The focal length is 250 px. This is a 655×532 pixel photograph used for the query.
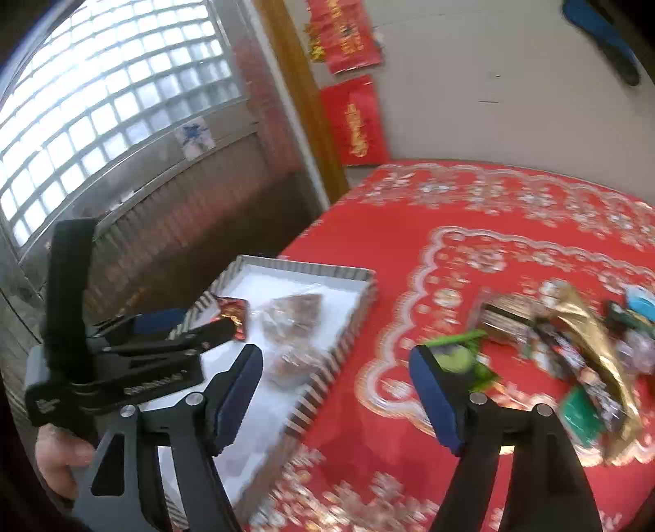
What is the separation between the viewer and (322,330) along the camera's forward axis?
10.60 inches

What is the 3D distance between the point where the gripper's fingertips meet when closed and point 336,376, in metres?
0.11

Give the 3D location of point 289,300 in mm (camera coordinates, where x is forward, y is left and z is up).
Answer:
(267, 48, -20)

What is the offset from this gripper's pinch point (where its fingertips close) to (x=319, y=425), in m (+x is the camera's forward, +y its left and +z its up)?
(0.066, 0.013, -0.089)

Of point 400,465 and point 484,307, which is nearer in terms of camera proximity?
point 400,465

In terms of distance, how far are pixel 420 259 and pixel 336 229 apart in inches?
6.53

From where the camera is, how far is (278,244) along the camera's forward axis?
0.69 m

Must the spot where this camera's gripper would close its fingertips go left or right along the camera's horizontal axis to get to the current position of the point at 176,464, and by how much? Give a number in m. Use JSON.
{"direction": "left", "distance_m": 0.043}

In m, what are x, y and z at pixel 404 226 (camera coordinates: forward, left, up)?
(0.376, -0.109, 0.087)

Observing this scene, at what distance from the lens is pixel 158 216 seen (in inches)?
15.98

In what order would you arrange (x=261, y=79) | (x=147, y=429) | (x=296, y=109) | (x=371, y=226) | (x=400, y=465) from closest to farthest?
(x=147, y=429) < (x=400, y=465) < (x=371, y=226) < (x=261, y=79) < (x=296, y=109)

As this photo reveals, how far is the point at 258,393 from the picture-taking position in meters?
0.23

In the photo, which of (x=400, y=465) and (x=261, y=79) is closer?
(x=400, y=465)

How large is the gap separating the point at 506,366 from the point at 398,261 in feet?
0.62

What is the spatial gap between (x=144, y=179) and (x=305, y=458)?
520 millimetres

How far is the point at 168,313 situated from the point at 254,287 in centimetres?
16.7

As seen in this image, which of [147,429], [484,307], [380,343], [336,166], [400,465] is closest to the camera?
[147,429]

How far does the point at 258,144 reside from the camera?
550 mm

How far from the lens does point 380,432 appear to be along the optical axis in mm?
177

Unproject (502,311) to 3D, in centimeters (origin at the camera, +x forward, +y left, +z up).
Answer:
(19.4, -15.5, -2.7)

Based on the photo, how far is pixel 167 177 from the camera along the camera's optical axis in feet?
1.29

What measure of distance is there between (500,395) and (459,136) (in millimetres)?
579

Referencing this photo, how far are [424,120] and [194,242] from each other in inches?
24.41

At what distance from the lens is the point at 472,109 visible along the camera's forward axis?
1.370ft

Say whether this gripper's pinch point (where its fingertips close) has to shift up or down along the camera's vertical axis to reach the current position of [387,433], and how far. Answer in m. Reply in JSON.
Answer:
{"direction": "down", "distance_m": 0.086}

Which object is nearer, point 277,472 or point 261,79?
point 277,472

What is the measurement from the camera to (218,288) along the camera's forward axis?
1.140 ft
